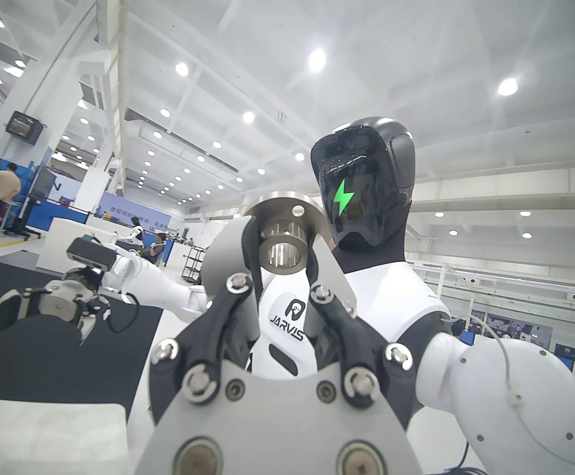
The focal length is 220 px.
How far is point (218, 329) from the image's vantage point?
0.07 m

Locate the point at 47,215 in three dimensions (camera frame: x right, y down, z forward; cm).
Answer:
(-617.8, -66.9, 528.0)

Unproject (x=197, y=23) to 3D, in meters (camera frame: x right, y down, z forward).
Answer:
(-1.602, -4.200, 3.855)

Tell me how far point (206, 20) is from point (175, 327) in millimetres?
5447

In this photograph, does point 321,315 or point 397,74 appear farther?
point 397,74

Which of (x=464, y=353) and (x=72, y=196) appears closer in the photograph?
(x=464, y=353)

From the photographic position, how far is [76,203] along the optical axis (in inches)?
235.77

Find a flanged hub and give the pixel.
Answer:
(287, 211)

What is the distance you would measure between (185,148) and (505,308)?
38.016 ft

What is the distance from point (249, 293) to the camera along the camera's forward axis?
3.53 inches

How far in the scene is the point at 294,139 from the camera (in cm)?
586.0

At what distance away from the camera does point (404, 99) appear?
4313 millimetres

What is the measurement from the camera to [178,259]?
6.29 m

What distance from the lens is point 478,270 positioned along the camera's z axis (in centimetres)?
662.5

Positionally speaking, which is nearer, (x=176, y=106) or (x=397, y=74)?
(x=397, y=74)

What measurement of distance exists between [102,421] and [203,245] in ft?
24.33

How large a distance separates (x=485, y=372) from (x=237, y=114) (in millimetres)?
6570

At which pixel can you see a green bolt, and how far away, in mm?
[344,196], 374 mm

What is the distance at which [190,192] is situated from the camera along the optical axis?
826.5cm
